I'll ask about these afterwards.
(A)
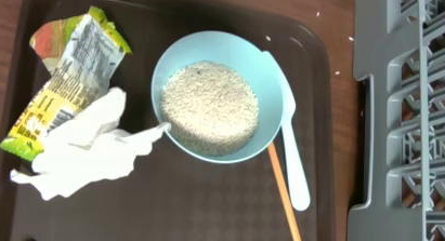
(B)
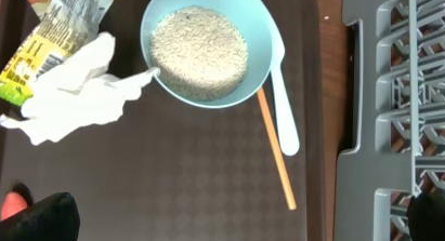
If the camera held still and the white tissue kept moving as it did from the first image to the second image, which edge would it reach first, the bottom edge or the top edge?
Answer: The top edge
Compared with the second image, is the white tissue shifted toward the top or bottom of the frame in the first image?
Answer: Bottom
